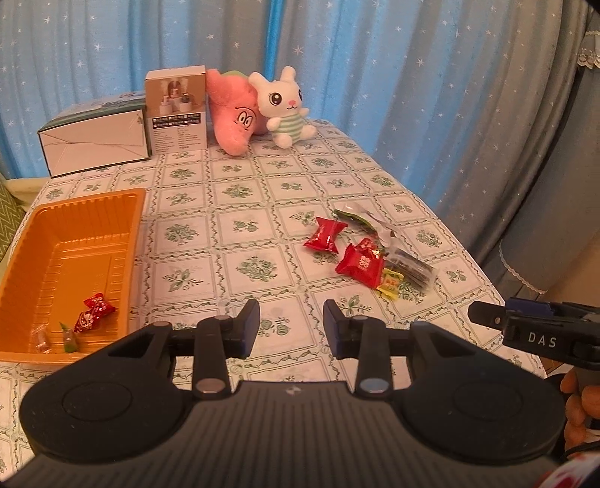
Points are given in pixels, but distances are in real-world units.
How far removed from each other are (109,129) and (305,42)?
568 mm

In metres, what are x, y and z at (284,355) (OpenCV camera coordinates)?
(-0.009, 0.131, 0.291)

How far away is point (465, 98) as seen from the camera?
820 millimetres

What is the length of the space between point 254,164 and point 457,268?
444 mm

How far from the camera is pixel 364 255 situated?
37.3 cm

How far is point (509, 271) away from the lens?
100.5cm

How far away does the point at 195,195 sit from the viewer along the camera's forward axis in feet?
1.56

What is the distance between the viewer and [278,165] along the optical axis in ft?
1.90

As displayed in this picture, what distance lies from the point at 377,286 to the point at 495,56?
103.9cm

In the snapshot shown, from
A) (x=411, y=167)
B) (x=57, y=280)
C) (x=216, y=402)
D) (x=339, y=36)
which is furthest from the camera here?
(x=411, y=167)

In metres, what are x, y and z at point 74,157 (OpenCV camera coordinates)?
(-0.498, -0.181, 0.476)

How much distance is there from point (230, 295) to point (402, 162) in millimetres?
877

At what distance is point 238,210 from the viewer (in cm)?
45.7

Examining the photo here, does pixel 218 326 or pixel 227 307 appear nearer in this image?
pixel 218 326

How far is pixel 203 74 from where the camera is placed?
1.630 feet

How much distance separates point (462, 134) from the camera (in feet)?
3.09

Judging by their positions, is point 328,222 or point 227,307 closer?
point 227,307

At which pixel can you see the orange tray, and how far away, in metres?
(124, 210), 0.373 metres
